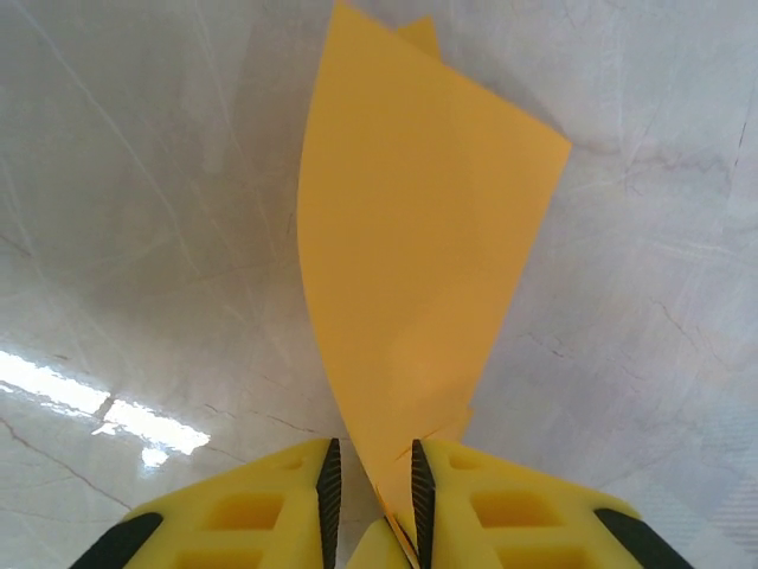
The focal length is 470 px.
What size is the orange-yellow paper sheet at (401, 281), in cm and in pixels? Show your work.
True size ~ 11.3 cm
Endpoints: (359, 452), (454, 71)
Size in the image = sqrt((454 - 359)**2 + (452 - 71)**2) = 393 px
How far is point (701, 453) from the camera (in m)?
0.305
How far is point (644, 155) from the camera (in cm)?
16.1
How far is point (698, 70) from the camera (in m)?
0.157
